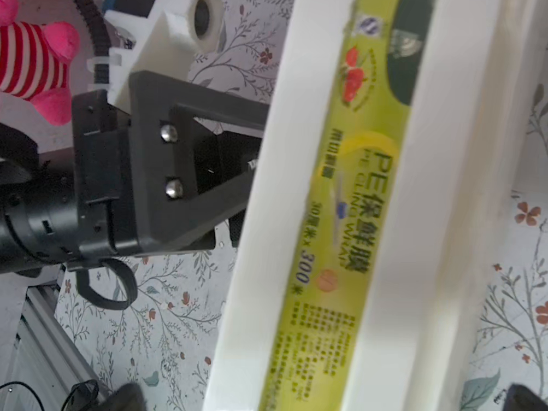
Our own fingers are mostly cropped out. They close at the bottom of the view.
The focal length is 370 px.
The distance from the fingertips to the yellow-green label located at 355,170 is 2 in.
